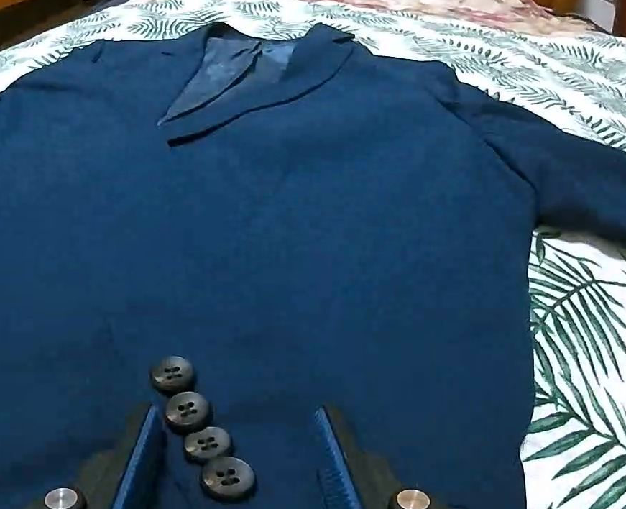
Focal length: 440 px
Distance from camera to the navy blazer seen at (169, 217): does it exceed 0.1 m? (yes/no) Yes.
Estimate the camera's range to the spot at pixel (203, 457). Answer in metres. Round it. Around 0.10 m.
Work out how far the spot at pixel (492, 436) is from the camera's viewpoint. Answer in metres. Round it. Around 0.12 m.
